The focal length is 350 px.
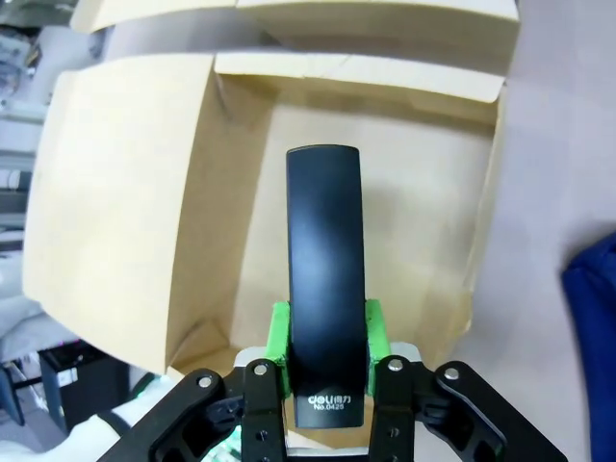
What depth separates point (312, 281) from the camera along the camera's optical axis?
121mm

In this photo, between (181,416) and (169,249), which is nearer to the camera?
(181,416)

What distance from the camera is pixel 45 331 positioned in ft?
3.874

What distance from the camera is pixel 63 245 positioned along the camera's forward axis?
0.260m

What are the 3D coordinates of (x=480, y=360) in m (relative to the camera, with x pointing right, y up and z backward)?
(0.129, -0.091, -0.230)

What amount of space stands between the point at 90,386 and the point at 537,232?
1.903m

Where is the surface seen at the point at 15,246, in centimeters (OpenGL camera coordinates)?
(-154.1, -4.6, -139.2)

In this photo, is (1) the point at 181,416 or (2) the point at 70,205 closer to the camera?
(1) the point at 181,416

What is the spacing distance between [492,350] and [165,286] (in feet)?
0.800

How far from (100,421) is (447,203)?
44.8 centimetres

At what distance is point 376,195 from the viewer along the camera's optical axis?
25.5cm

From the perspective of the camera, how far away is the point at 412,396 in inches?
3.62

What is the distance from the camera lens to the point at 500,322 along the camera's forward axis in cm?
22.3

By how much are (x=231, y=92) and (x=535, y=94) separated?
221 mm

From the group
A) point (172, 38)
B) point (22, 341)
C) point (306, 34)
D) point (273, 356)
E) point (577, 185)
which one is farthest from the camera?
point (22, 341)

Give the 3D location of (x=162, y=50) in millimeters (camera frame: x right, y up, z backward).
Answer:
(-173, 222, -349)

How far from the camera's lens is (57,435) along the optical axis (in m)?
2.294

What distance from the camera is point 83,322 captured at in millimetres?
259

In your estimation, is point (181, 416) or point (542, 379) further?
point (542, 379)

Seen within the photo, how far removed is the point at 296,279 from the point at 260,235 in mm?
181

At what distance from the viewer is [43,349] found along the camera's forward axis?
137.9 centimetres

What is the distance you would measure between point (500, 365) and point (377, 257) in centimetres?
12.7

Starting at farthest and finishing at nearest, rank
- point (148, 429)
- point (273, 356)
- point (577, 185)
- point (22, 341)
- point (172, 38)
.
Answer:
1. point (22, 341)
2. point (172, 38)
3. point (577, 185)
4. point (273, 356)
5. point (148, 429)
